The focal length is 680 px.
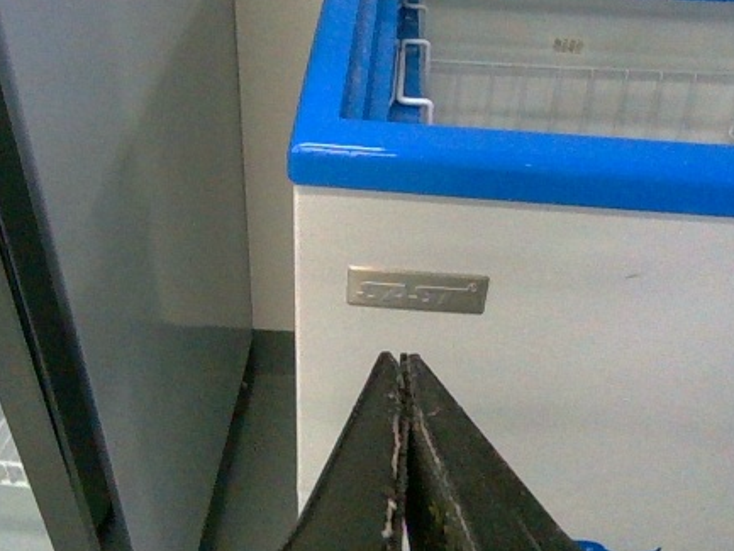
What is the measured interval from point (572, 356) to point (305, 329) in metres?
0.143

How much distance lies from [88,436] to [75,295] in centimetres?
11.5

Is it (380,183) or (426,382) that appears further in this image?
(380,183)

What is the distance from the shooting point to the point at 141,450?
23.25 inches

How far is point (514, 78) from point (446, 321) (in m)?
0.489

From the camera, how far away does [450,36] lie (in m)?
0.730

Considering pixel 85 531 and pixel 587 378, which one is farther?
pixel 85 531

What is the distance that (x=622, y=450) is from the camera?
40.6 centimetres

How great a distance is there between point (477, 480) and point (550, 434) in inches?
13.64

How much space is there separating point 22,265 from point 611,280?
0.315 meters

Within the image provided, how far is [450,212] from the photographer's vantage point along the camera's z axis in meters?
0.321

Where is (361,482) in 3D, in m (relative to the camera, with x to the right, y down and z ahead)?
(-0.001, 0.022, 0.073)

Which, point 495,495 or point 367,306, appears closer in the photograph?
point 495,495

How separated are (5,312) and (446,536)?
14.71 inches

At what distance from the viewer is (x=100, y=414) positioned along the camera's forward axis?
49.5cm

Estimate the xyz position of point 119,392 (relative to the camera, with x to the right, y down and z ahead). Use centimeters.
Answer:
(-19.3, 9.1, 52.4)

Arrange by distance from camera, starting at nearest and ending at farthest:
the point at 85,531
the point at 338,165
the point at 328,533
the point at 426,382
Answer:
the point at 328,533 → the point at 426,382 → the point at 338,165 → the point at 85,531

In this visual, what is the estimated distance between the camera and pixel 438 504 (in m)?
0.076

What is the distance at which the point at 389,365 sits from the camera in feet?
0.314

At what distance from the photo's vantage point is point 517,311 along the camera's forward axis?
13.87 inches

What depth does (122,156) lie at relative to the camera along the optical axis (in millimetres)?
484

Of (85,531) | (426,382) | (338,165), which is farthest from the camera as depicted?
(85,531)

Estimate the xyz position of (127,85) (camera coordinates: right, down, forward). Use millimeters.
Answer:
(-176, -140, 482)
